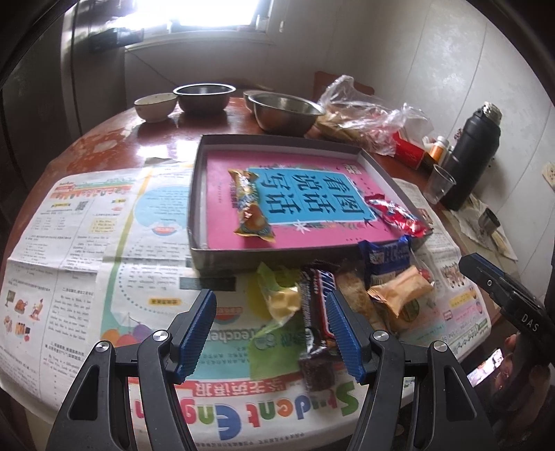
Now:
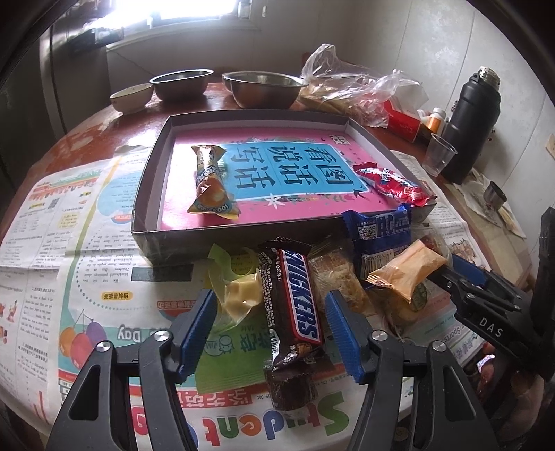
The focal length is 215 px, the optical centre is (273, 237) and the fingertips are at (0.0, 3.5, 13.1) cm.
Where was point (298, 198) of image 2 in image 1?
[320, 225]
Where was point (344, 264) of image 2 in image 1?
[358, 282]
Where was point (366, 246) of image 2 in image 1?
[375, 269]
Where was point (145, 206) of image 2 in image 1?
[194, 224]
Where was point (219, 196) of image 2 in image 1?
[261, 222]
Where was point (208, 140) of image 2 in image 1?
[238, 163]
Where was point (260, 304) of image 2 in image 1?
[299, 310]
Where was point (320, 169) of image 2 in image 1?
[336, 198]
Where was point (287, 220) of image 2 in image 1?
[318, 247]
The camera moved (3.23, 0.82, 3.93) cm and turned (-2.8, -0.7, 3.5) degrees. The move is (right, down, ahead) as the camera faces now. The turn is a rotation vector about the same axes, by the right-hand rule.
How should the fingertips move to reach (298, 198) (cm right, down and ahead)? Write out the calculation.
Same point in image 1: (320, 225)
Lens distortion: small
With the camera's turn undone = (320, 225) rotated by (2.8, 0.7, -3.5) degrees = (322, 211)
Shift in x = 322 - 298 = 24 px
Pixels from centre = 322 - 273 = 49 px
Depth = (focal length * move right - pixels from centre * move ahead) / shift = (215 * 3.23 - 49 * 3.93) / 24 = (694.45 - 192.57) / 24 = 501.88 / 24 = 20.9 cm
Right of the camera = (x - centre x) * depth / focal length = (298 - 273) * 20.9 / 215 = 2.4 cm
Down from the camera = (y - centre y) * depth / focal length = (198 - 237) * 20.9 / 215 = -3.8 cm
From the fingertips = (right, down, depth) - fingertips = (2.4, -3.8, 20.9) - (0.0, 3.5, 13.1) = (2.4, -7.3, 7.8) cm
Between the fingers? no
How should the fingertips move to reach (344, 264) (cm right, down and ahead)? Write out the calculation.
Same point in image 1: (358, 282)
Lens distortion: too large to triangulate
Depth: about 14.1 cm
Right of the camera: about 4.9 cm
Down from the camera: about 1.8 cm
From the fingertips = (right, down, depth) - fingertips = (4.9, 1.8, 14.1) - (0.0, 3.5, 13.1) = (4.9, -1.7, 1.0) cm
Between the fingers? maybe
